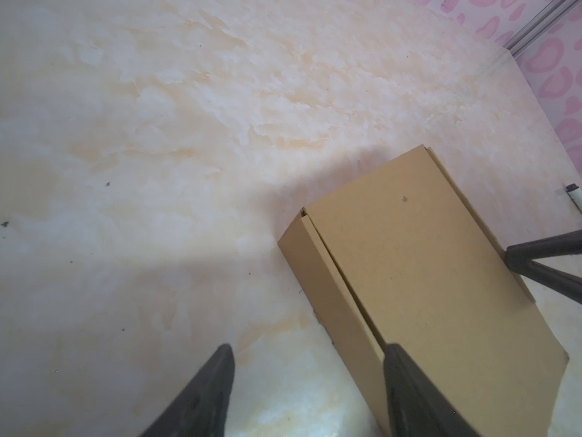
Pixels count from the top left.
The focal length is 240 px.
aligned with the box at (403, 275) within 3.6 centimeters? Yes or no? No.
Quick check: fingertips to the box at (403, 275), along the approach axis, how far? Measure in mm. 66
